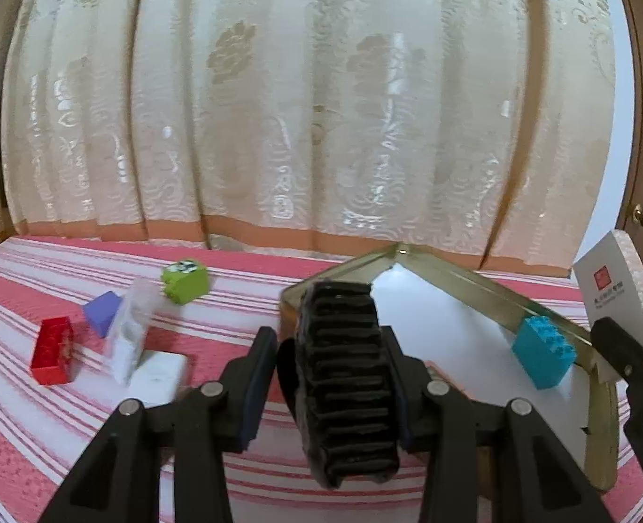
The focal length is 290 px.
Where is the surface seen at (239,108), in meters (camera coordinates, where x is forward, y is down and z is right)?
(0.303, -0.184, -0.099)

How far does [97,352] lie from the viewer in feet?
0.608

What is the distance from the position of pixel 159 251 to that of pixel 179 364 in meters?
0.235

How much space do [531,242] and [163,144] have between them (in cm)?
57.5

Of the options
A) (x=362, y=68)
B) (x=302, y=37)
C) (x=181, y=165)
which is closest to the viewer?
(x=302, y=37)

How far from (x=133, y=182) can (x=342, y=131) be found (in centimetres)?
28.8

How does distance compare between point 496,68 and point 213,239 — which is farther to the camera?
point 213,239

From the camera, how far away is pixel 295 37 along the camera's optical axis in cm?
24.8

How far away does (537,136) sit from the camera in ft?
0.945

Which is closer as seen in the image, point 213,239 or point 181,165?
point 181,165

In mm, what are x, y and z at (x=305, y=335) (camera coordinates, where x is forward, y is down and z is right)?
(93, 24, -5)

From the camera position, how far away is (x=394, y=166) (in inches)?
13.19

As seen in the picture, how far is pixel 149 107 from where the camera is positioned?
26.4cm

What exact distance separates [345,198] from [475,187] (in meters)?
0.187

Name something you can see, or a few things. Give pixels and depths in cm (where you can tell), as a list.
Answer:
- white block (159, 375): 16.3 cm
- striped red-and-white cloth (28, 410)
- purple block (103, 314): 20.5 cm
- gold metal tin (469, 279): 29.6 cm
- red brick (54, 356)
- green block (185, 281): 26.3 cm

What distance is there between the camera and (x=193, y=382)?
18.8cm

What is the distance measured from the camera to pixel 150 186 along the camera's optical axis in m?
0.323

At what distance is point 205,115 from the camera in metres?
0.326
